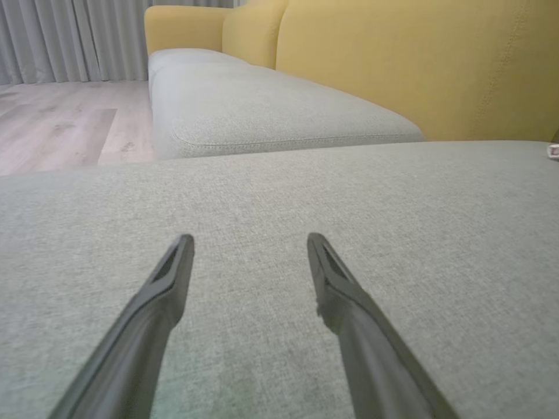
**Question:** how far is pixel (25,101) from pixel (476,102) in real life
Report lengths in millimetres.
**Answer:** ~2788 millimetres.

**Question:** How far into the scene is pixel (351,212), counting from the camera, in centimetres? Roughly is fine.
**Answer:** ~21 centimetres.

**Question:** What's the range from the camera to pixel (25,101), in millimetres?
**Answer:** ~1982 millimetres.

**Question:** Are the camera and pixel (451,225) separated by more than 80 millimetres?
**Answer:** Yes.

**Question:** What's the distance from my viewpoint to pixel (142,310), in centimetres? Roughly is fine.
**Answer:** ~7 centimetres.

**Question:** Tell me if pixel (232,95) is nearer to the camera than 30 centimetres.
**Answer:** No.

